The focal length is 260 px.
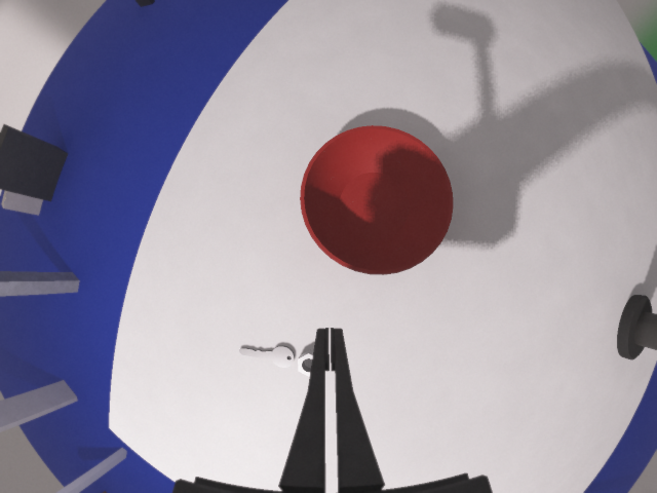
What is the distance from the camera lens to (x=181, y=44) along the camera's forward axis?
1198 millimetres

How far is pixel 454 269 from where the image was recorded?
21.1 cm

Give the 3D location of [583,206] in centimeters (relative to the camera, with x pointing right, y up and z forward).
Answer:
(29.3, 4.5, 19.9)

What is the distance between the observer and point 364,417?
0.681ft

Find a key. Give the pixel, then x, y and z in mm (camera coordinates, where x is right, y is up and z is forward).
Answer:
(274,354), at (-47, -95, 215)

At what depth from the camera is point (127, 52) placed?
1.268 meters

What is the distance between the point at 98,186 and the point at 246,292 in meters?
1.707

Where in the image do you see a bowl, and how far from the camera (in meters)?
(376, 200), 0.217 meters

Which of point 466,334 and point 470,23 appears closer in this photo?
point 466,334

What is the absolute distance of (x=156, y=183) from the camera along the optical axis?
1116 mm

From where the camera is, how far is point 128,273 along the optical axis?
1099mm

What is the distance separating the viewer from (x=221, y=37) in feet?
3.821

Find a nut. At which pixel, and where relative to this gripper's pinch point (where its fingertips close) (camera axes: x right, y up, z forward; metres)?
(302, 364), offset (-0.023, -0.047, 0.052)

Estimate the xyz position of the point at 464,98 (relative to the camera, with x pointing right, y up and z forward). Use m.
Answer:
(0.142, 0.155, 0.220)

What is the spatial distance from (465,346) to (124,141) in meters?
1.814

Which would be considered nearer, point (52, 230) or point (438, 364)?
point (438, 364)

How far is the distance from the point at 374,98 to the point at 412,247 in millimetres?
151

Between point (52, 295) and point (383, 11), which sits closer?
point (383, 11)

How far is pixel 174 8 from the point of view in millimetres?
1267

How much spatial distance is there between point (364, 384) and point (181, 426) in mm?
221
